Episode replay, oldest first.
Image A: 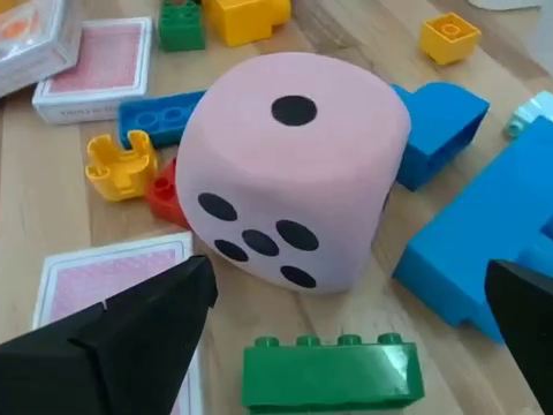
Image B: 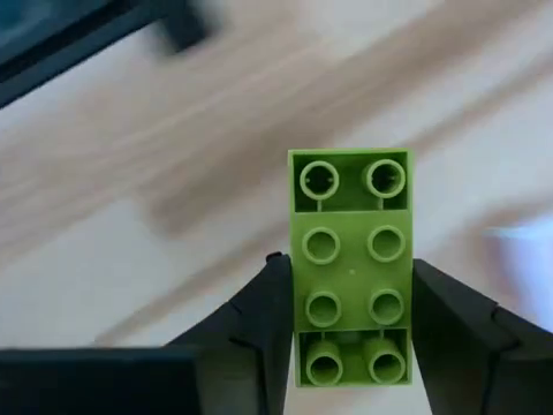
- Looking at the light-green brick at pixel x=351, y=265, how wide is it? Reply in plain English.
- roughly 30 mm
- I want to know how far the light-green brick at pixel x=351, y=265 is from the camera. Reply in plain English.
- Depth: 95 mm.
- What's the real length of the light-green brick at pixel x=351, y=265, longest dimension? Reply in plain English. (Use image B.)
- It's about 61 mm long.
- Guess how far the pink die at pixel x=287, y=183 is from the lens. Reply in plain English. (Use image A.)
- The depth is 124 mm.
